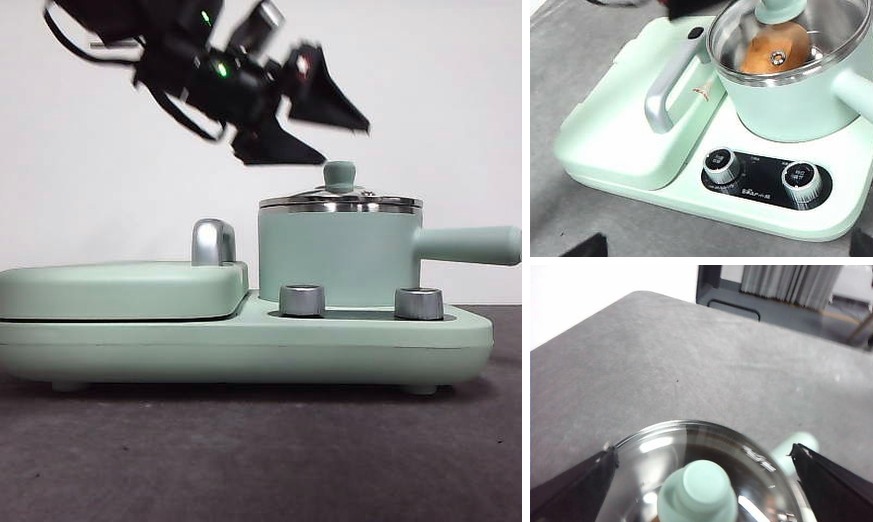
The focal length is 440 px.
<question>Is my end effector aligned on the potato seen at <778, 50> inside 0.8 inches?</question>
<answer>no</answer>
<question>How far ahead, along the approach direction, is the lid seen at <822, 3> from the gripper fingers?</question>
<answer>13.6 inches more.</answer>
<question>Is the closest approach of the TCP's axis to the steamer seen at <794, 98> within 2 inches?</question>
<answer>no</answer>
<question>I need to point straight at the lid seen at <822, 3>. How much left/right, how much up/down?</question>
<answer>About 3.6 inches to the right and 1.5 inches up.</answer>
